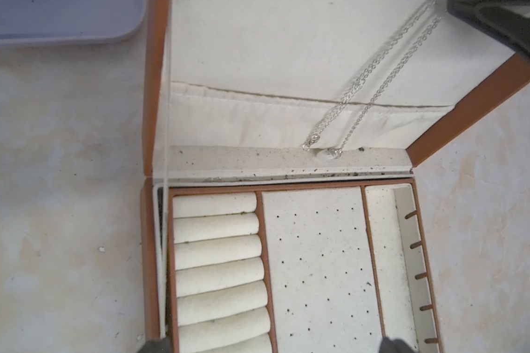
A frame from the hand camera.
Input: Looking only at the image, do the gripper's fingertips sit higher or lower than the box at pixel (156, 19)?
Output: In the image, the gripper's fingertips appear lower than the box at pixel (156, 19).
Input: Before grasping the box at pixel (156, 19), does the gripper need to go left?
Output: yep
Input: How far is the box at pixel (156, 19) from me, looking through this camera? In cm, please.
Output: Somewhere near 11.4 centimetres.
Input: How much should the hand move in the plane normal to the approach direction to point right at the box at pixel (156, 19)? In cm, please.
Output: You'd move 3.9 centimetres left and 8.2 centimetres up.
